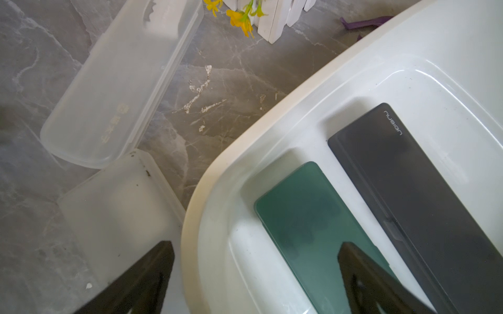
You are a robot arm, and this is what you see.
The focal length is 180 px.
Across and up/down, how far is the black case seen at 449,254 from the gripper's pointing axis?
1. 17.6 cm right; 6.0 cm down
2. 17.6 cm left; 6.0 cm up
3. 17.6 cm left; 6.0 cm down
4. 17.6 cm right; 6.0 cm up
1. 17.6 cm right; 6.0 cm down
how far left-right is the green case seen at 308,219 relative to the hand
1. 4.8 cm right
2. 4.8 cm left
1. 4.8 cm right
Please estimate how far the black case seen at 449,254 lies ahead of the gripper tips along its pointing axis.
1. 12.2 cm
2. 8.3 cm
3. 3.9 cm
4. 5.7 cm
3. 3.9 cm
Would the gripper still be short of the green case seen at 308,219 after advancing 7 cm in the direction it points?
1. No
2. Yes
1. No
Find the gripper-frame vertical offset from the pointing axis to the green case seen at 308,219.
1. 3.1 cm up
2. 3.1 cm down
2. 3.1 cm down
